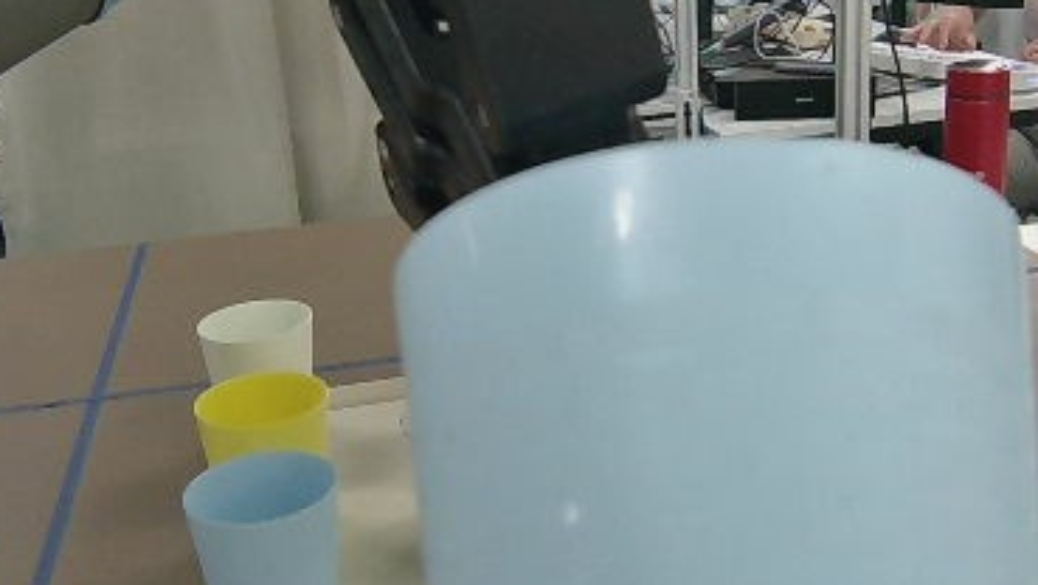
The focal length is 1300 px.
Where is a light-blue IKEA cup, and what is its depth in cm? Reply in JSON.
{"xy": [724, 426], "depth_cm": 14.2}
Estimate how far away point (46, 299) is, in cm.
120.2
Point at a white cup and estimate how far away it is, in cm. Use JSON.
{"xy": [254, 336], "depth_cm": 90.3}
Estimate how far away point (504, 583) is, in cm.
15.1
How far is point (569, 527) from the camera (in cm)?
14.6
